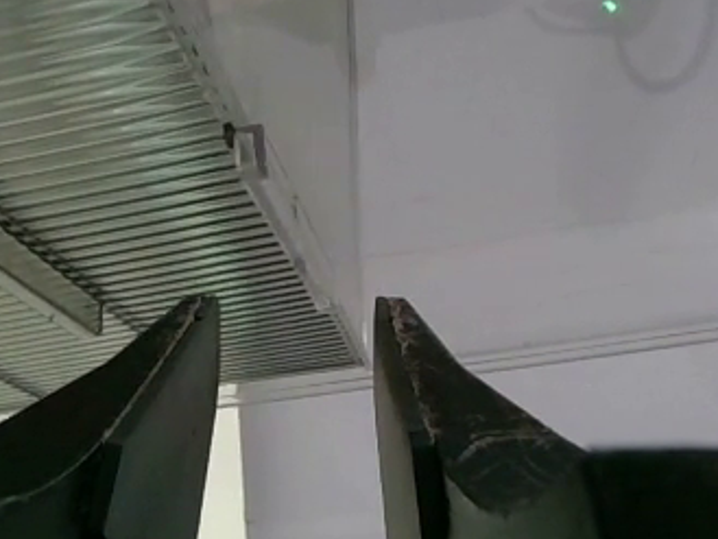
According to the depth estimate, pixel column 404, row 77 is 32.3 cm from the camera.
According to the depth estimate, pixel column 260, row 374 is 26.8 cm from the camera.
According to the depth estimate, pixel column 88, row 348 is 22.6 cm from the camera.
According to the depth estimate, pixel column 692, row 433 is 73.1 cm from the camera.
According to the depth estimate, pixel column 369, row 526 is 74.4 cm from the camera.
